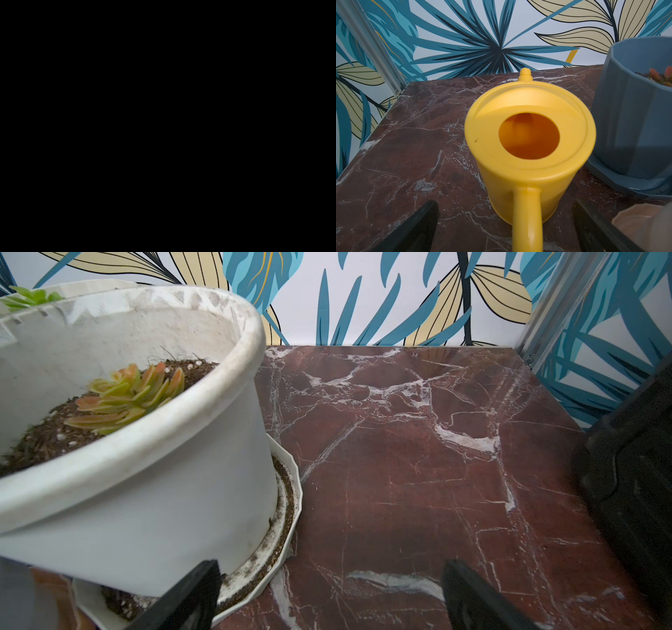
Compute the depth of the spot at (603, 82) in camera coordinates. In centimetres, please. Roughly is fine. Just the number. 16
Distance of the spot at (379, 103) relative to the blue-grey faceted pot at (652, 122) (centimetres)? Roughly is fine. Just the number. 53
Estimate the distance that separates the spot at (603, 82) and the spot at (576, 76). In centimetres, please. Roughly is fine. Just the number. 23
What's the depth to the blue-grey faceted pot at (652, 122) (centimetres)? Roughly is fine. Just the number. 12
What's the depth to the spot at (438, 217) (centimetres)? Roughly is fine. Just the number. 10
Let me know the depth of the spot at (487, 222). In centimetres, please. Roughly is fine. Just the number. 17
Pick the farther one: the spot at (394, 157) or the spot at (429, 63). spot at (429, 63)
